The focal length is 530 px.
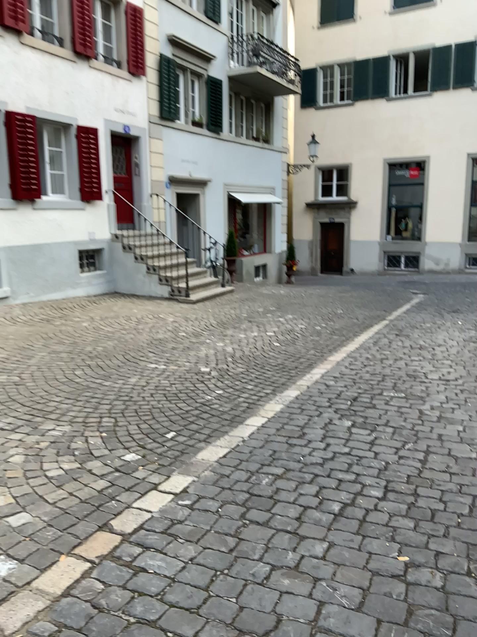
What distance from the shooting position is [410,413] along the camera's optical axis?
3.91 m

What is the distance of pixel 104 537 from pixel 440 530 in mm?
1472

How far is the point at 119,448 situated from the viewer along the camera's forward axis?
3217 millimetres

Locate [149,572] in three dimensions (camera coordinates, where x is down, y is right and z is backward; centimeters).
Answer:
(99, -35, -206)

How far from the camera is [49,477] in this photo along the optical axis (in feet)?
9.14

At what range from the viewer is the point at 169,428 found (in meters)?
3.59

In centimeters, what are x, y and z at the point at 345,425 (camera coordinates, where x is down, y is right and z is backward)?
(75, 73, -366)

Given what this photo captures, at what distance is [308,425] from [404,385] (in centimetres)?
134

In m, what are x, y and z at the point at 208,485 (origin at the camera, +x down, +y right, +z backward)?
(0.88, -0.16, -2.78)

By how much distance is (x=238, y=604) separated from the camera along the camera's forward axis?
6.14ft

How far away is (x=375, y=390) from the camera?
4.49 meters

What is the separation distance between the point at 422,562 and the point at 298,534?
51 centimetres

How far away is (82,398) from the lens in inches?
163

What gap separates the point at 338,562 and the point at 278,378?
2.84m

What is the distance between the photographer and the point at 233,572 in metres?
2.05

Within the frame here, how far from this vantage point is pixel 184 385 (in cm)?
458

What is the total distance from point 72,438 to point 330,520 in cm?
174
